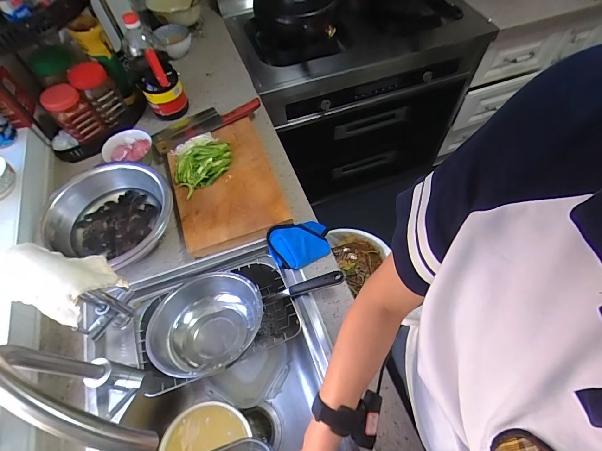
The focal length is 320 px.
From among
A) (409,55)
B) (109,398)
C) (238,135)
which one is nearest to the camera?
(109,398)

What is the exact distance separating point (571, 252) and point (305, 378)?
0.700 m

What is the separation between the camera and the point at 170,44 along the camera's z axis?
1.081 m

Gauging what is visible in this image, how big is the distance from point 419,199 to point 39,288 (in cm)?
45.9

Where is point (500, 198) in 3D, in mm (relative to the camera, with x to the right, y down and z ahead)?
(147, -20, 239)

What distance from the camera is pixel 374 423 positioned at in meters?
0.449

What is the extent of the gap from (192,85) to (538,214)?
1.065 metres

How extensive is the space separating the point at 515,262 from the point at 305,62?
3.431ft

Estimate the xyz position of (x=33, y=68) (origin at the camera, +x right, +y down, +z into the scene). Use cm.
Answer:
(-67.4, -39.6, 81.8)

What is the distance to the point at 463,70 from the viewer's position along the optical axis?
127.7cm

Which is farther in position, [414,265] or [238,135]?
[238,135]

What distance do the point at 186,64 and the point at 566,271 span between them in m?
1.106

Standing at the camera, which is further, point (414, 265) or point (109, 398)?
point (109, 398)

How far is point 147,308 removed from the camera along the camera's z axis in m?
0.694

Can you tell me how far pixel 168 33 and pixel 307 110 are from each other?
1.773 feet

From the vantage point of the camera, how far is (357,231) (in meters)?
0.827

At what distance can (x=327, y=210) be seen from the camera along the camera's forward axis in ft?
5.734

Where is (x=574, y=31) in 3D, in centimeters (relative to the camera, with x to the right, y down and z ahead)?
(110.9, -78.8, 131.6)

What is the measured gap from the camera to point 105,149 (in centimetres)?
82.8

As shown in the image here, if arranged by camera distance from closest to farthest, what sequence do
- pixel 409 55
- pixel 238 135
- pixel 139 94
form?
pixel 238 135 < pixel 139 94 < pixel 409 55

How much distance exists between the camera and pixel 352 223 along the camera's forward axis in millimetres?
1890

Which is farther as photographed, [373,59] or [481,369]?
[373,59]

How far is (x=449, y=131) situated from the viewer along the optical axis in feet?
5.035
